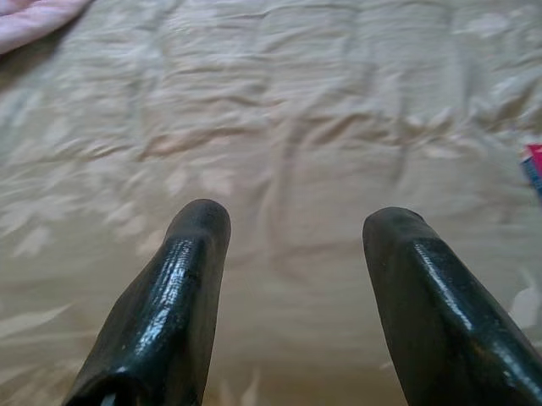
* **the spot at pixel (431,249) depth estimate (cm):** 6.9
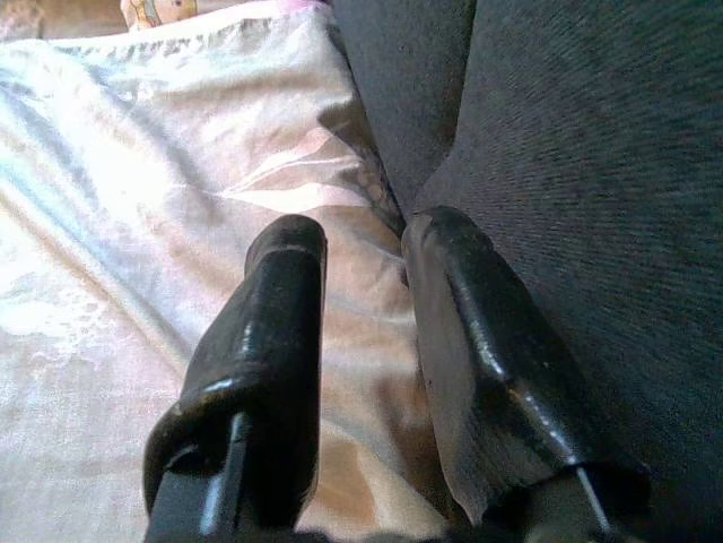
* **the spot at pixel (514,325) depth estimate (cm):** 6.7
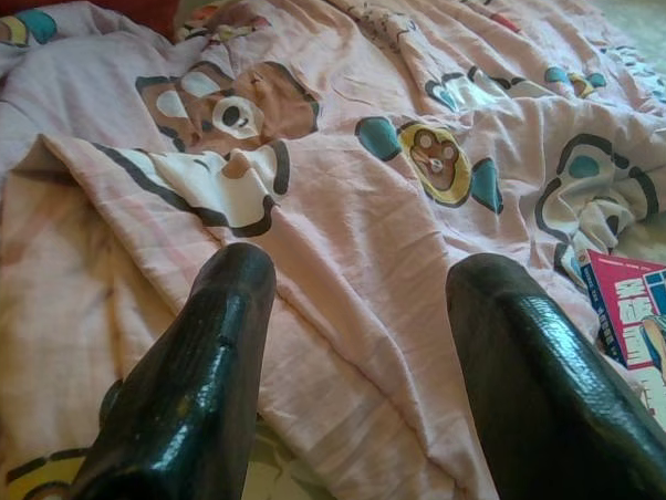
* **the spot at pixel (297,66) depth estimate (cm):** 49.8
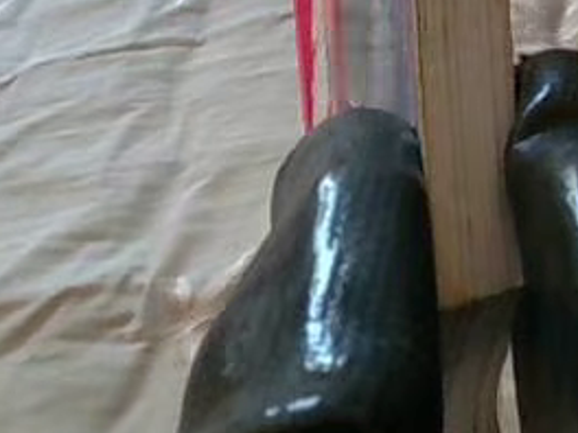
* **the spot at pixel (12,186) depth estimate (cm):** 61.5
